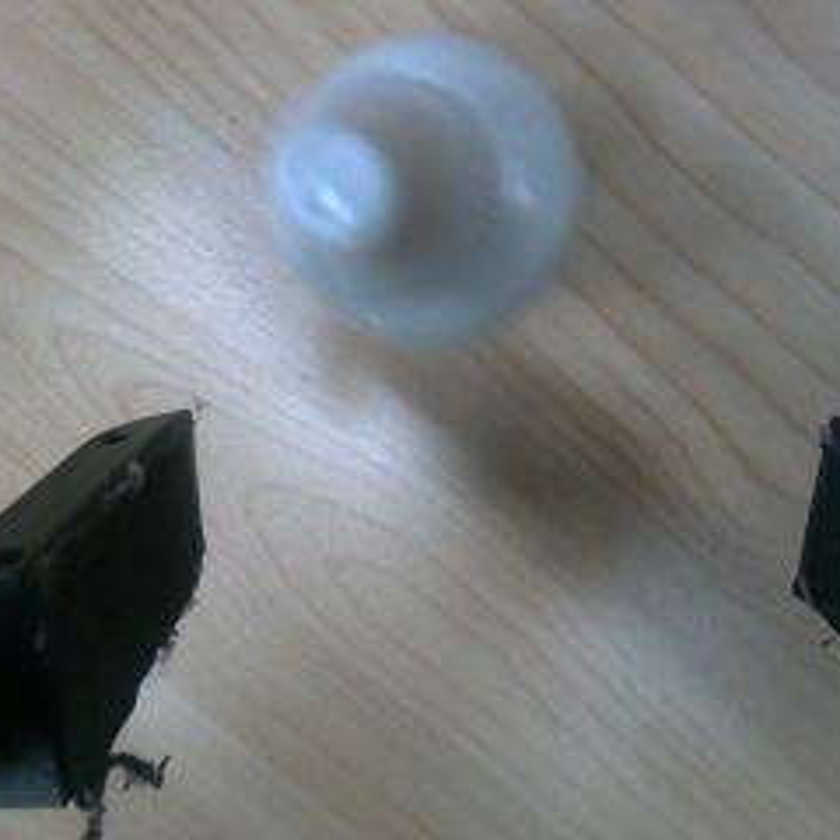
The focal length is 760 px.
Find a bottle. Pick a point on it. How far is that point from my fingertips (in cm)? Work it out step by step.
Where the fingertips would meet: at (485, 478), depth: about 11.2 cm
Bottle: at (428, 187), depth: about 12.1 cm
Forward = object depth - fingertip depth = 12.1 - 11.2 = 0.9 cm
Right of the fingertips: about -0.8 cm
Down from the fingertips: about -4.6 cm
Distance = sqrt(forward^2 + right^2 + down^2) = sqrt(0.9^2 + (-0.8)^2 + (-4.6)^2) = 4.8 cm
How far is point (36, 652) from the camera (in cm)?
6.4
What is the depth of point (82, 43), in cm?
12.1
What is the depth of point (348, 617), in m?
0.145
